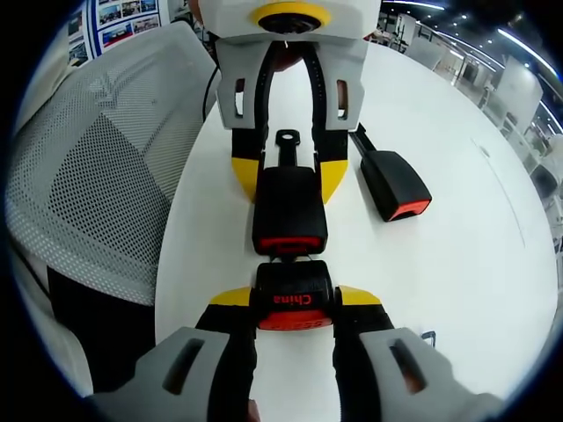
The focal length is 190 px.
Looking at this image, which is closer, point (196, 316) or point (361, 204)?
point (196, 316)

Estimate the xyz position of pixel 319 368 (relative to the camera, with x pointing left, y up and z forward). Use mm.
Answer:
(-24, -113, 95)

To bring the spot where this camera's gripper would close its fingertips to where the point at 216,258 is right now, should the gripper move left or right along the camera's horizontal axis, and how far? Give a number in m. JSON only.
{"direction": "left", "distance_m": 0.060}

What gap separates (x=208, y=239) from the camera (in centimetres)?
14.7

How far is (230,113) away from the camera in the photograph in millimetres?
106

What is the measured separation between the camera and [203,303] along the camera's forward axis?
119 mm

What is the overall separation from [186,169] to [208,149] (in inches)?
1.49

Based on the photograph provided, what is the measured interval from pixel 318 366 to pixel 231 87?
0.640ft

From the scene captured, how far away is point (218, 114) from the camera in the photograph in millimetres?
248

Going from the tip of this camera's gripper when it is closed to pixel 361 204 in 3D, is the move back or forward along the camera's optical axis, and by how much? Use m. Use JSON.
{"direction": "forward", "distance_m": 0.042}

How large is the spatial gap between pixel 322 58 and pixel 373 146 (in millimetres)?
140

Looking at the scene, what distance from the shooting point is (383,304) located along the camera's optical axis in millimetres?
119

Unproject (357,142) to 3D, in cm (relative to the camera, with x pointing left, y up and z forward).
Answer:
(-8.6, 8.2, 20.5)

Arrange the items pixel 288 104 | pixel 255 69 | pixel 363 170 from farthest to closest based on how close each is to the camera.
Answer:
1. pixel 288 104
2. pixel 363 170
3. pixel 255 69

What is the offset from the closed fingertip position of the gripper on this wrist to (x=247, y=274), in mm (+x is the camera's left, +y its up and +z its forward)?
(33, 13, 7)

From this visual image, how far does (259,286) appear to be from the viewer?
11.1cm

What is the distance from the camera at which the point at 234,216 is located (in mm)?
159

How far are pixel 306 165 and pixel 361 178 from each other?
6.0 cm

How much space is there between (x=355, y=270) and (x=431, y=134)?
28.2cm

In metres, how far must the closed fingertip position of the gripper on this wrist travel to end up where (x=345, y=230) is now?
0.070

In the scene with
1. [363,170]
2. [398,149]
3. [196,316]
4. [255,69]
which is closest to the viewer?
[255,69]

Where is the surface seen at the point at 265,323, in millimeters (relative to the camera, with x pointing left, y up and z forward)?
(13, -70, 99)

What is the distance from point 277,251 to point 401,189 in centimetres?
11.7

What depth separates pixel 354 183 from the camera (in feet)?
0.589

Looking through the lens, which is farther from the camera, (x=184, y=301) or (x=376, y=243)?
(x=376, y=243)

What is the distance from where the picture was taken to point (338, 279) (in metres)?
0.132

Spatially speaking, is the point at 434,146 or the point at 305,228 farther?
the point at 434,146
